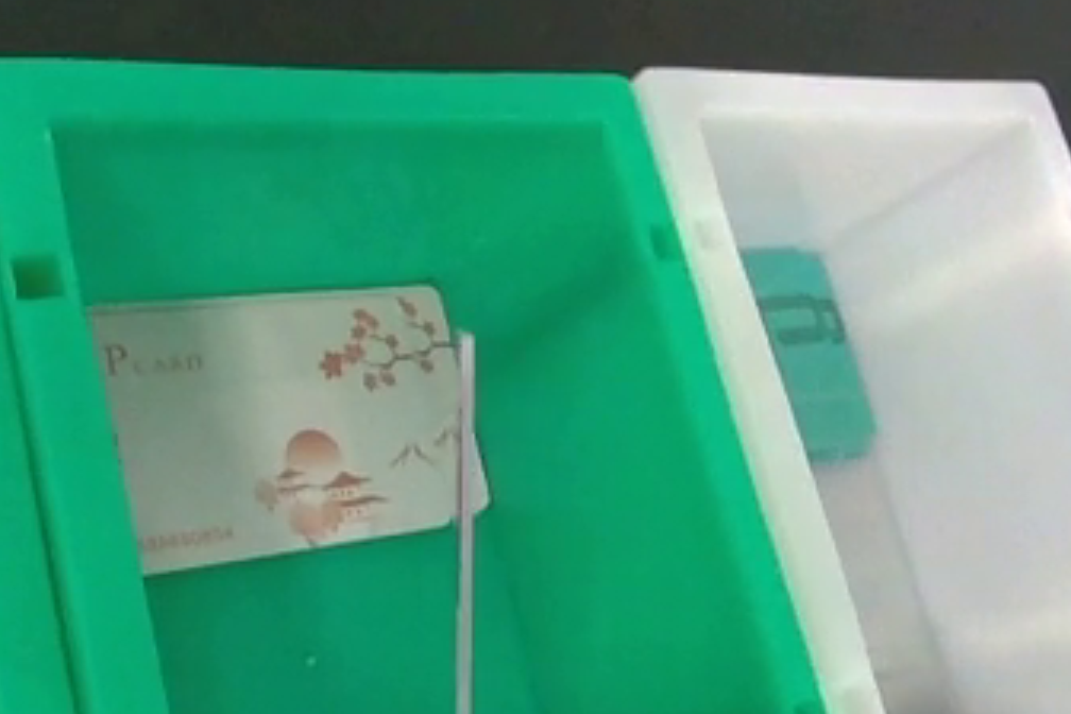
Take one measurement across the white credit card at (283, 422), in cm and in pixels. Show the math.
Physical span ≈ 5.5 cm
Edges: (267, 296), (300, 549)
Apparent span = √((300 - 267)² + (549 - 296)²) = 255 px
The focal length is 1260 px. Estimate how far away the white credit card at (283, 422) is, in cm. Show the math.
Distance from the camera = focal length · physical span / apparent span = 1260 · 5.5 / 255 = 27.2 cm
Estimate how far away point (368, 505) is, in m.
0.269
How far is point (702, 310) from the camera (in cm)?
22.6
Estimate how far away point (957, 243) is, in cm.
30.9
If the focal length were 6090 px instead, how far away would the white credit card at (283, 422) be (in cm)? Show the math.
Distance from the camera = focal length · physical span / apparent span = 6090 · 5.5 / 255 = 131.4 cm
